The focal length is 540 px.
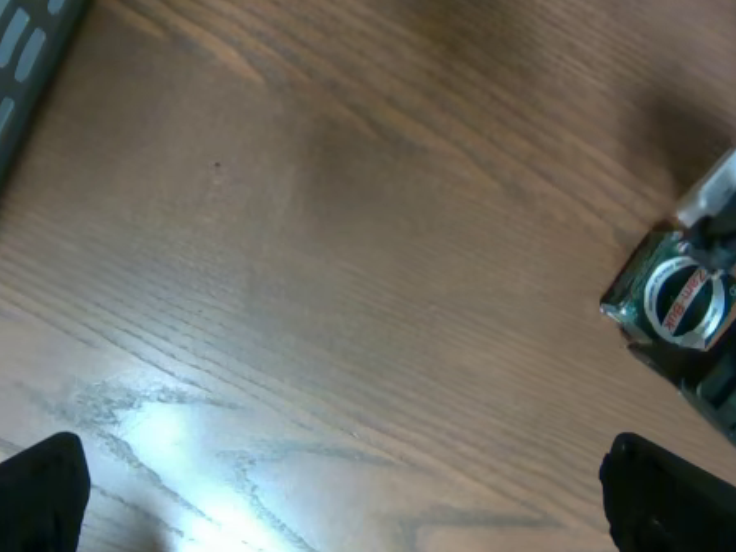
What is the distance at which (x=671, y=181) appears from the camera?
0.36 metres

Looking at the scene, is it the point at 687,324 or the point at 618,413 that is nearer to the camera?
the point at 687,324

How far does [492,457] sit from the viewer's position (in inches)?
13.69

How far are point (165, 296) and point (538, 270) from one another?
232 millimetres

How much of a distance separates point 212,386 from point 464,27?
10.58 inches

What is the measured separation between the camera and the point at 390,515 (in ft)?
1.11

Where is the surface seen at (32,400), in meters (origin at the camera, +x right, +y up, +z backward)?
(-0.194, -0.072, -0.296)

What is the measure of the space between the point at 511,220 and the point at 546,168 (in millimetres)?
41

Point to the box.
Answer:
(680, 296)

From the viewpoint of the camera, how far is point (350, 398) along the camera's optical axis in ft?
1.08

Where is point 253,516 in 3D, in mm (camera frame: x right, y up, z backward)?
(-70, -147, -322)

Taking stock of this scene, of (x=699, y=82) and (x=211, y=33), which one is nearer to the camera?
(x=211, y=33)

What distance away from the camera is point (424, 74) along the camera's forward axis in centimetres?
33.0

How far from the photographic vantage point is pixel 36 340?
29.6 cm

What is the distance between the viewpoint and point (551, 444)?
13.97 inches

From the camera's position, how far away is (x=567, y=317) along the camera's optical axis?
353 mm

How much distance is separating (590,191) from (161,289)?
27.6cm
